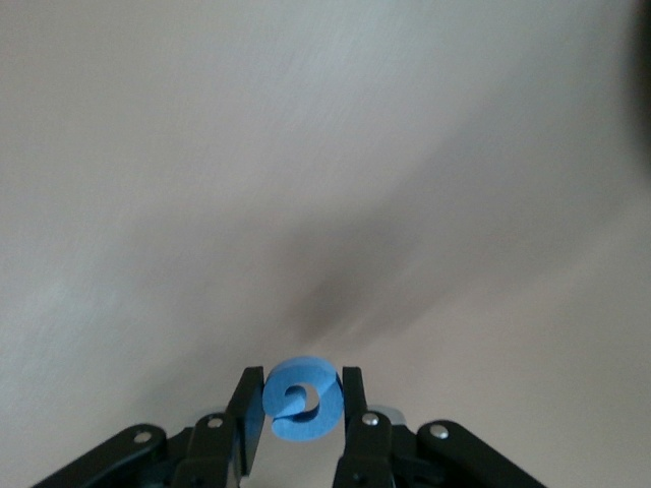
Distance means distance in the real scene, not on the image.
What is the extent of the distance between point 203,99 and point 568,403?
0.24 metres

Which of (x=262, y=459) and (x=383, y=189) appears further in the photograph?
(x=262, y=459)

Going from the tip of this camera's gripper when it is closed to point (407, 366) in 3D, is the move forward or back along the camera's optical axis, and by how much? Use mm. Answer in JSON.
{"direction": "forward", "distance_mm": 38}

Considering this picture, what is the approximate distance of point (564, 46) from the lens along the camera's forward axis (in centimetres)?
17.8

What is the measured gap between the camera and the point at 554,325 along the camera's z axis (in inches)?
8.06

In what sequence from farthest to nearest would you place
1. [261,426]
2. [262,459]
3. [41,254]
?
[262,459], [41,254], [261,426]

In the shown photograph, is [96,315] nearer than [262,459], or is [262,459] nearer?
[96,315]

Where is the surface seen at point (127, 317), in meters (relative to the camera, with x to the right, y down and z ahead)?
(-0.095, 0.034, 0.185)

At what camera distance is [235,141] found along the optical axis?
17.4 centimetres

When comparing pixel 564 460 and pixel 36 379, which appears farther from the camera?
pixel 564 460

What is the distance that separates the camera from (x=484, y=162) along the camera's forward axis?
0.606 feet

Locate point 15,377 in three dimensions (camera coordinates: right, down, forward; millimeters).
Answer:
(-149, 63, 186)

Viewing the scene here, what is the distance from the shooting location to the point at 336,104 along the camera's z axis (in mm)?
174

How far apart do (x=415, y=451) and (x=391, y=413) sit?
0.311 ft

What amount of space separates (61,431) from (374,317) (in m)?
0.17

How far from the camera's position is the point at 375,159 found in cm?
18.0

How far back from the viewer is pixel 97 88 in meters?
0.17

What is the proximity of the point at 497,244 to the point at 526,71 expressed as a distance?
0.265ft

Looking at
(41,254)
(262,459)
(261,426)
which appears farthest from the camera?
(262,459)

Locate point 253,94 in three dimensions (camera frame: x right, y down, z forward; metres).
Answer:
(-0.032, -0.066, 0.170)

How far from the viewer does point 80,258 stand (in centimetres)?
17.8

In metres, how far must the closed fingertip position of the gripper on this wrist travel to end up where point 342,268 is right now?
0.06

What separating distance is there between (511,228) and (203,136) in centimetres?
15.1

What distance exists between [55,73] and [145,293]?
0.329 ft

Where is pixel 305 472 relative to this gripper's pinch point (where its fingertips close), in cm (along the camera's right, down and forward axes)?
(-0.1, 6.2, 4.6)

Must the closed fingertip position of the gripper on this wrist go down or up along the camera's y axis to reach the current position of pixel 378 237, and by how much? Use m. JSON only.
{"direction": "up", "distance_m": 0.064}

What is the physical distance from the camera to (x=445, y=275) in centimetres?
19.4
